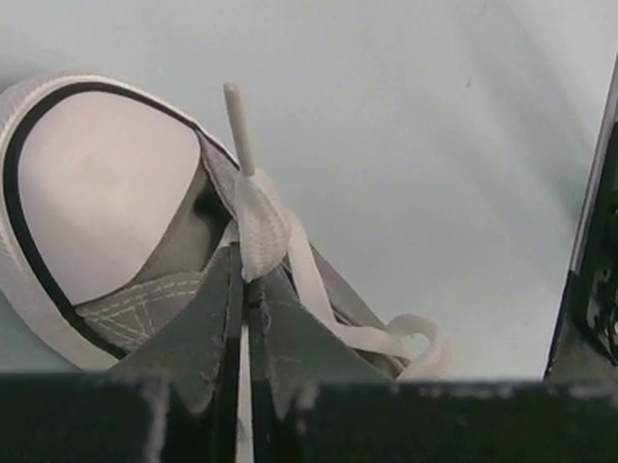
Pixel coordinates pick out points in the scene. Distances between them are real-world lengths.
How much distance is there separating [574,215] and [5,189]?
0.441m

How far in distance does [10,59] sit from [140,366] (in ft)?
0.532

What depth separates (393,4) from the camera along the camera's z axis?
0.354 meters

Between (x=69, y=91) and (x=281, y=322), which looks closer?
(x=281, y=322)

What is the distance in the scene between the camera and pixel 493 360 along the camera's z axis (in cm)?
40.6

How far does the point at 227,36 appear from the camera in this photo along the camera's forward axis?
26.8 centimetres

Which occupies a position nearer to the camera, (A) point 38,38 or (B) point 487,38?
(A) point 38,38

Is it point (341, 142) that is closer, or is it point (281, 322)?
point (281, 322)

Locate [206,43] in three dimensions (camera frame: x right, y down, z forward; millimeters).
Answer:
(-43, -78, 260)

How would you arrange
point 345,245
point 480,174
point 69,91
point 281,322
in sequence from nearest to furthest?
point 281,322 → point 69,91 → point 345,245 → point 480,174

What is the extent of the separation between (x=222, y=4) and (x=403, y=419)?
25.9cm

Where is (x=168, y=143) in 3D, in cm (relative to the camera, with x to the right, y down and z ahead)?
(-4.5, -2.8, 20.1)

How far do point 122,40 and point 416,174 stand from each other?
184mm

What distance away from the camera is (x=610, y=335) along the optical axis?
503 mm

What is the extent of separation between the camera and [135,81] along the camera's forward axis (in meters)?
0.235

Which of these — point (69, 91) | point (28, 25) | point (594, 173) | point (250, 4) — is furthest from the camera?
point (594, 173)

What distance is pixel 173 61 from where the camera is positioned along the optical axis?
0.812 ft

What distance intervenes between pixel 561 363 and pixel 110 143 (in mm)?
383

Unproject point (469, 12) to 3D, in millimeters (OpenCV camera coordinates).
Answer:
(102, -141, 411)

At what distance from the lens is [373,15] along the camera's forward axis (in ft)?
1.116

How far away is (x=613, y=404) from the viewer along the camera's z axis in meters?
0.036

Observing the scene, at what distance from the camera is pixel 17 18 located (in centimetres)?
20.3

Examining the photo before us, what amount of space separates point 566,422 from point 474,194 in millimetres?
377
